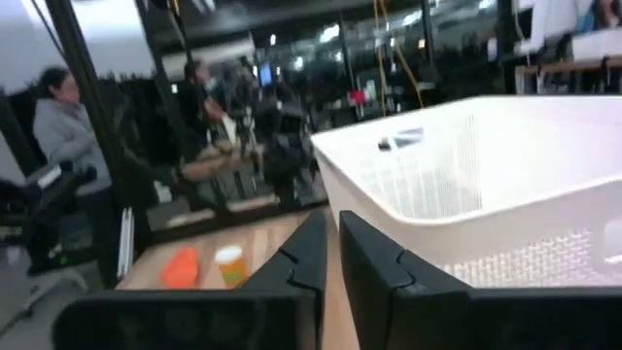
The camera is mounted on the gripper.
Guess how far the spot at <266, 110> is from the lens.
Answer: 64.4 cm
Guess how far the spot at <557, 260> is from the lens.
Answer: 16.5 cm
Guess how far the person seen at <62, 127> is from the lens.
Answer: 182.7 cm
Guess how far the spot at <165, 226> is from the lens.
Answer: 81.2 cm
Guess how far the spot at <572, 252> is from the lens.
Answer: 16.5 cm
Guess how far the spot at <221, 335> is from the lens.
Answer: 3.5 cm
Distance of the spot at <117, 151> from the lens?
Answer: 69.7 cm
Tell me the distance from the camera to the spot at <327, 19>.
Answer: 358.4 cm
